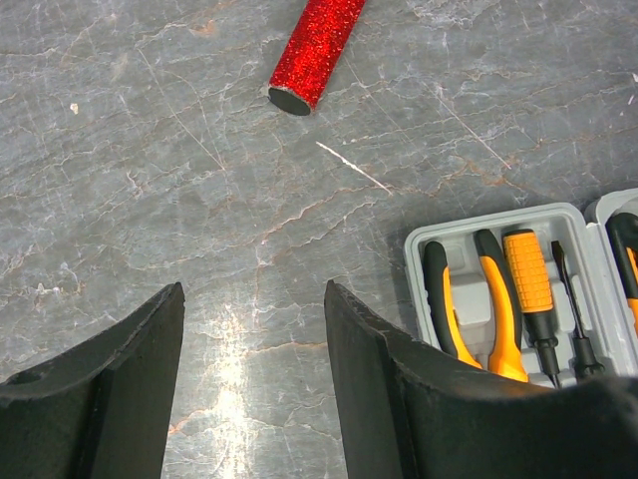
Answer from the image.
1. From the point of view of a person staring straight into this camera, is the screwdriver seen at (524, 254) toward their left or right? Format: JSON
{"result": "left"}
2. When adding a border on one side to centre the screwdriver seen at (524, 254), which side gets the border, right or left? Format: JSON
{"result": "right"}
